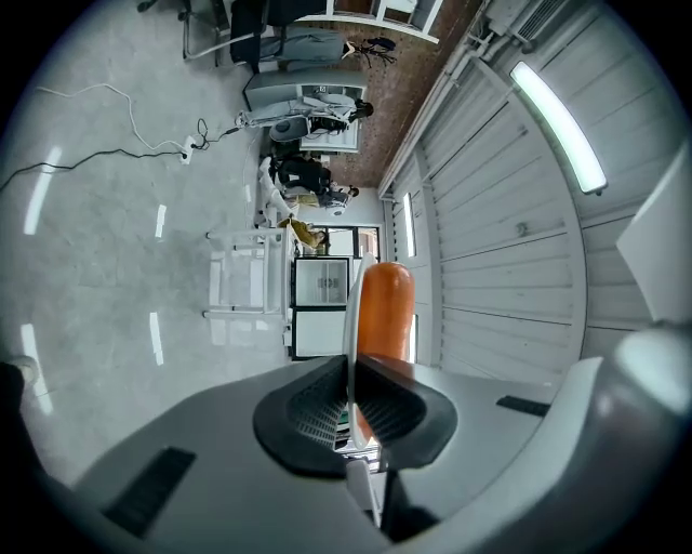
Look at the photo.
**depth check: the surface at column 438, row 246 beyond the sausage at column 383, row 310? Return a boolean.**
true

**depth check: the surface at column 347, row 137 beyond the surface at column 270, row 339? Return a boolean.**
false

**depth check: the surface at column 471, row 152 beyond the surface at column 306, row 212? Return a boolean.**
false

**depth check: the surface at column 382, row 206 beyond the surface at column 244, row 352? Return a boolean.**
true

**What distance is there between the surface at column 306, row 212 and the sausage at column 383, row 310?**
14.2 ft

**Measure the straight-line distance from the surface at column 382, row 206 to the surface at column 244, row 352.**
14.3 ft

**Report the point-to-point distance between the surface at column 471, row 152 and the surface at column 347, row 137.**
5.2 ft

